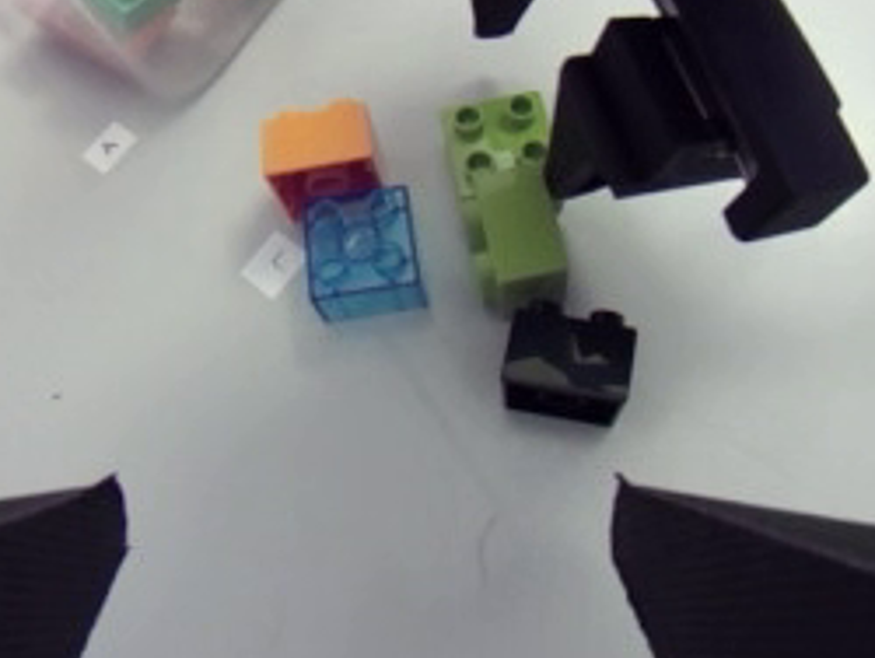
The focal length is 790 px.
The true width of the blue brick @ (365, 271) is 2.9 centimetres.
Looking through the camera, the green brick @ (495, 131) is about 22.6 centimetres away.
